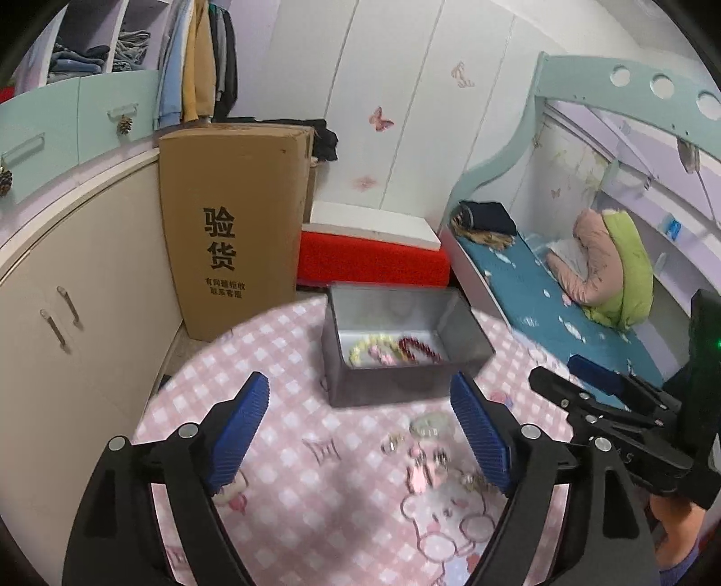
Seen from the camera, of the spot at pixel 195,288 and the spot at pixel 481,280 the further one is the spot at pixel 481,280.
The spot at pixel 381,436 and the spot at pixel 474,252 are 121.9 cm apart.
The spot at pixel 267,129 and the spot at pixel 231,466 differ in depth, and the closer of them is the spot at pixel 231,466.
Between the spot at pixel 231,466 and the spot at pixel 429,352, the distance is 26.1 cm.
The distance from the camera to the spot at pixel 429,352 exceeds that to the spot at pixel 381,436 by 8.1 cm.
